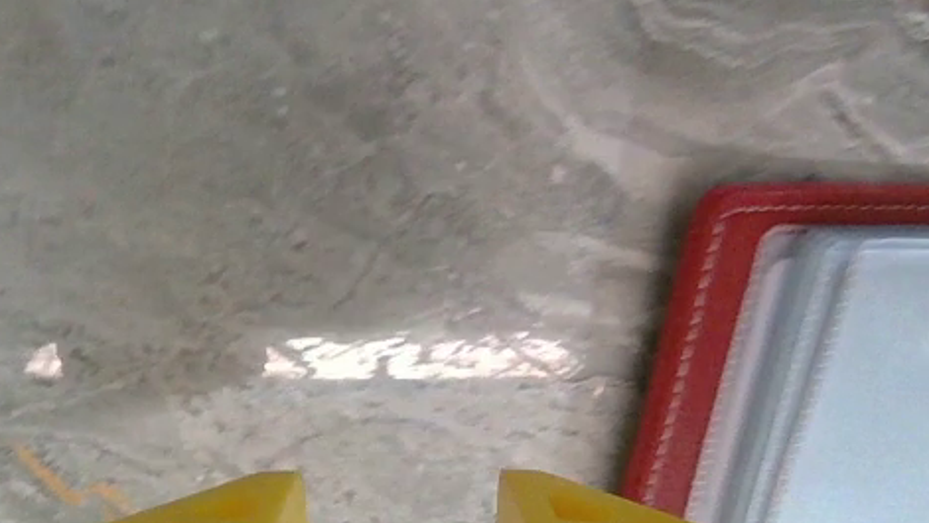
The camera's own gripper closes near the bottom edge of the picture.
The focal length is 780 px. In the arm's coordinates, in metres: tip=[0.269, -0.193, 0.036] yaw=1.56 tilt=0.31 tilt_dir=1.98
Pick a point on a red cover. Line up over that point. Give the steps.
Red cover: at (738, 216)
Spot straight below the gripper: (355, 409)
Error right in the picture ≈ 0.057 m
Error up in the picture ≈ 0.027 m
Picture right, in the arm's axes = (cos(yaw), sin(yaw)) = (cos(1.56), sin(1.56)) = (0.011, 1.000)
Picture up, in the arm's axes = (-sin(yaw), cos(yaw)) = (-1.000, 0.011)
Move = error right × picture right + error up × picture up = 0.057 × (0.011, 1.000) + 0.027 × (-1.000, 0.011) = (-0.026, 0.057) m
New position = tip + move = (0.269, -0.193) + (-0.026, 0.057) = (0.243, -0.136) m
Distance to move = √((-0.026)² + 0.057²) = 0.063 m
Already lined up (within 0.02 m)? 0.063 ≥ 0.02, so no
